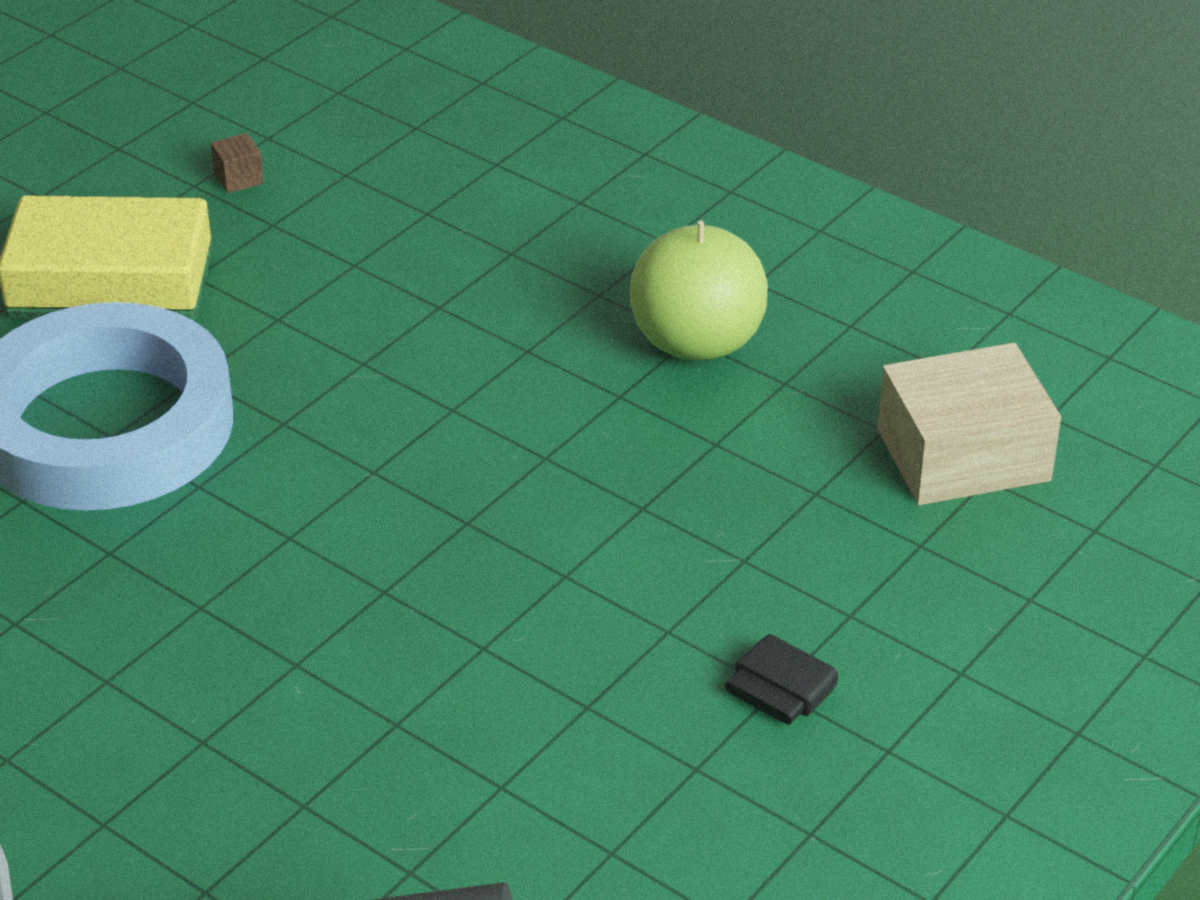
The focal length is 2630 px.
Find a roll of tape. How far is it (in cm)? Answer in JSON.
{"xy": [127, 455], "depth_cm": 108.9}
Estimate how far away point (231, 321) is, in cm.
119.6
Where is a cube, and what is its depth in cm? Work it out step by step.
Location: (237, 162)
Opposite edges: (230, 137), (244, 188)
Span in pixels = sqrt((244 - 230)^2 + (188 - 137)^2) = 53 px
Real span: about 2.5 cm
Distance = focal length * real span / span in pixels = 2630 * 2.5 / 53 = 124.1 cm
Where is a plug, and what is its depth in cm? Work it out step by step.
Location: (781, 679)
Opposite edges: (740, 658), (821, 702)
Span in pixels = sqrt((821 - 740)^2 + (702 - 658)^2) = 92 px
Real span: about 3.6 cm
Distance = focal length * real span / span in pixels = 2630 * 3.6 / 92 = 102.9 cm
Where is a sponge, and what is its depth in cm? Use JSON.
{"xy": [105, 254], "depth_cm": 118.4}
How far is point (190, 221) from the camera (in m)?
1.203
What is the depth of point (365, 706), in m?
1.014
